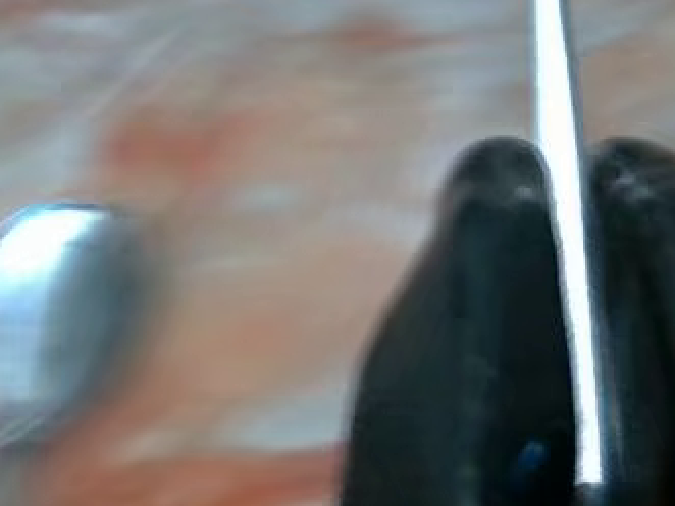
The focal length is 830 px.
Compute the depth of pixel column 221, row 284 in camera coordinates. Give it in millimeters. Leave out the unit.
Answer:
197
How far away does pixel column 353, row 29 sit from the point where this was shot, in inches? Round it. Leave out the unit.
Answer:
10
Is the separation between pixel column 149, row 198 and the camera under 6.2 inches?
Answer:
No
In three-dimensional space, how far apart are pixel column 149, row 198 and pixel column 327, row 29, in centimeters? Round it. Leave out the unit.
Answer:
8
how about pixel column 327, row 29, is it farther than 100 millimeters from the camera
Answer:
Yes
